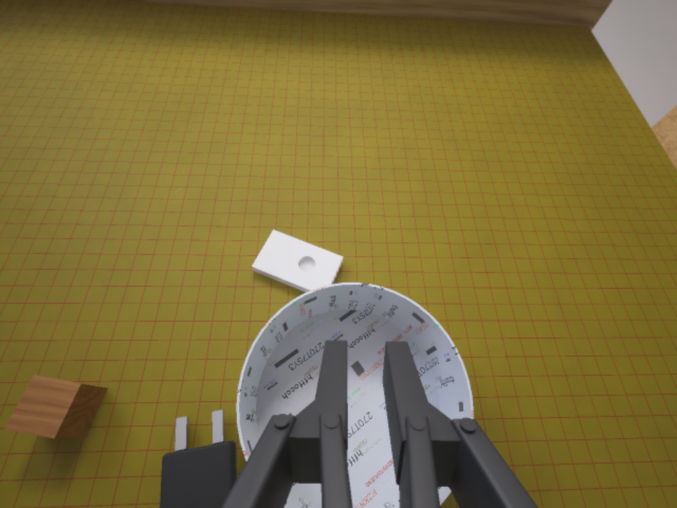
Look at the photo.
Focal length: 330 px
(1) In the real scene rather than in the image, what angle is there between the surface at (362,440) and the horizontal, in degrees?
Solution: 0
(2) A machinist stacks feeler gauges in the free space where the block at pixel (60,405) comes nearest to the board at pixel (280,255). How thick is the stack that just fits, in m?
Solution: 0.123
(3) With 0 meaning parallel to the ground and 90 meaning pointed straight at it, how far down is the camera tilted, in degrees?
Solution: 63
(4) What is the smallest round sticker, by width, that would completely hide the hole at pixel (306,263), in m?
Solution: 0.014
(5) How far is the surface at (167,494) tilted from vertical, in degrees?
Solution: 87
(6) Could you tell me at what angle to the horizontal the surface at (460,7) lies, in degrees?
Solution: 90
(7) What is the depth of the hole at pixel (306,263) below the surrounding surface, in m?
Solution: 0.005
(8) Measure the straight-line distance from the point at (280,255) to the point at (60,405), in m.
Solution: 0.161
